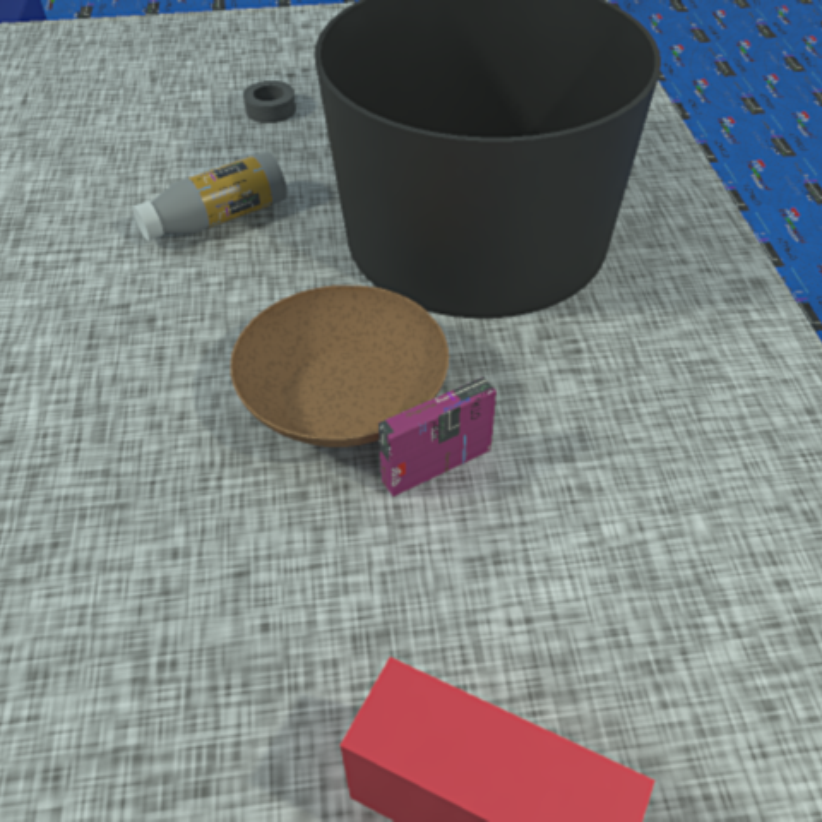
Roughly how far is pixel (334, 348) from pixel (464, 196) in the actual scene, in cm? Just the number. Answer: 15.0
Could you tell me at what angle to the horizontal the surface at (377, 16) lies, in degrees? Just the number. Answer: 86
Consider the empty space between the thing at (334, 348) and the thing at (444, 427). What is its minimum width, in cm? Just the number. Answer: 0.4
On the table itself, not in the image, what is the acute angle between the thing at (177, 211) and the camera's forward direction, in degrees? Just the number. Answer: 58
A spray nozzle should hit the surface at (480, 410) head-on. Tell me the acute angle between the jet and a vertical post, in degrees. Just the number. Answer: 90
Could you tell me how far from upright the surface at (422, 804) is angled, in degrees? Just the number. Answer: 0
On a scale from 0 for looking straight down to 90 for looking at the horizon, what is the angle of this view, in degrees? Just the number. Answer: 42
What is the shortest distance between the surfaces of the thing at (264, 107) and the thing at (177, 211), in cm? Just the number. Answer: 10.9
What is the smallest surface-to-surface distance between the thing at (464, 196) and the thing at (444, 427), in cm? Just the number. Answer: 11.6
